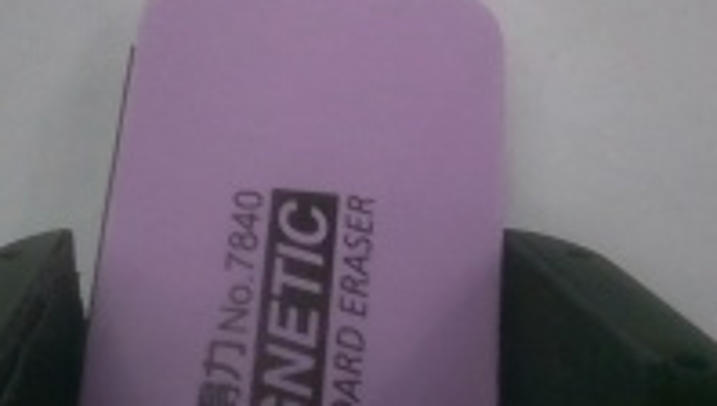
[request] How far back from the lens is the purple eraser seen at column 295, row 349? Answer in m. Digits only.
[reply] 0.086
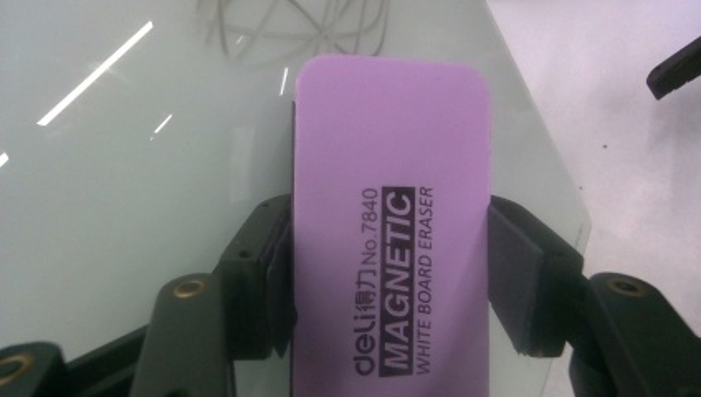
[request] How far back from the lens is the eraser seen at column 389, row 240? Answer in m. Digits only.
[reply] 0.078
